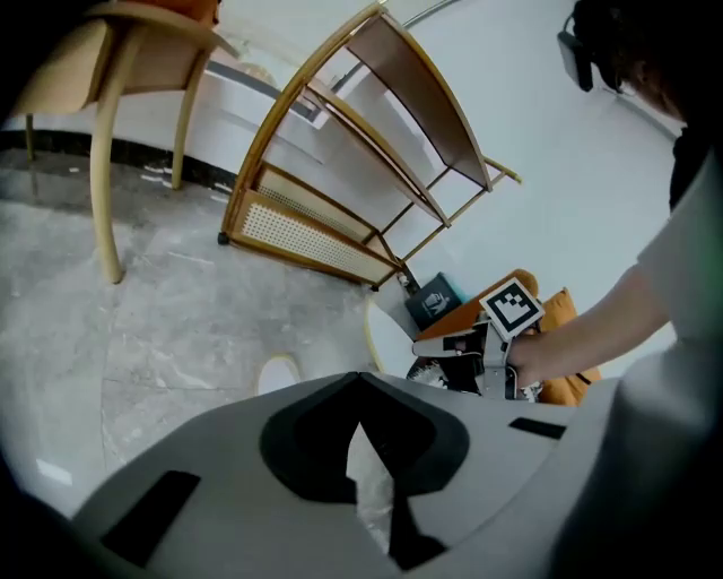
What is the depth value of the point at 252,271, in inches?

The depth is 17.4 in.

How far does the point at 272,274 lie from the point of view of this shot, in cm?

Roughly 49.1 cm from the viewpoint.

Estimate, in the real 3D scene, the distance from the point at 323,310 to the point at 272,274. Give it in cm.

Roughly 19.8 cm in a straight line.

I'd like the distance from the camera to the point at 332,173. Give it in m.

Approximately 0.618 m.

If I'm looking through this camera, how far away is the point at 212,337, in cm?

The point at 212,337 sits about 28.3 cm away.

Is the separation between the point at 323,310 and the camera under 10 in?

no

